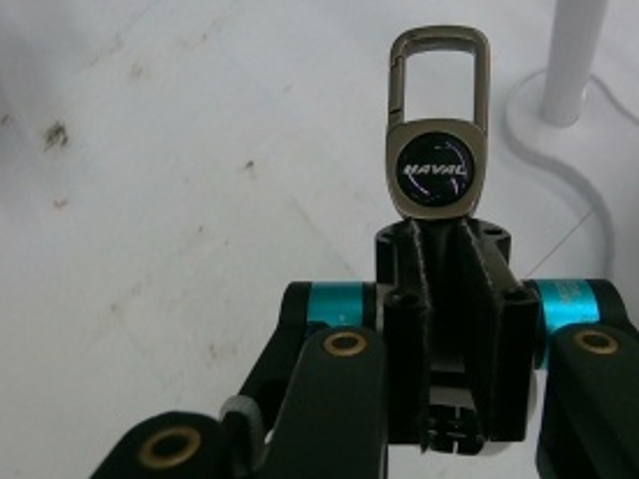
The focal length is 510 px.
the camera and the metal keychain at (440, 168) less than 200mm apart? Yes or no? Yes
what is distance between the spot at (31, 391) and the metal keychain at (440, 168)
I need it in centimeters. Around 30.1cm, point to point.
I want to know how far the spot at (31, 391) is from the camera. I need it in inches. It's roughly 12.6in from the lens.
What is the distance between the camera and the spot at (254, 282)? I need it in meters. About 0.295m from the camera.
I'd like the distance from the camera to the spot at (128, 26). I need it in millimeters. 399mm.
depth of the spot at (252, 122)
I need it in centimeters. Somewhere near 33.3cm.
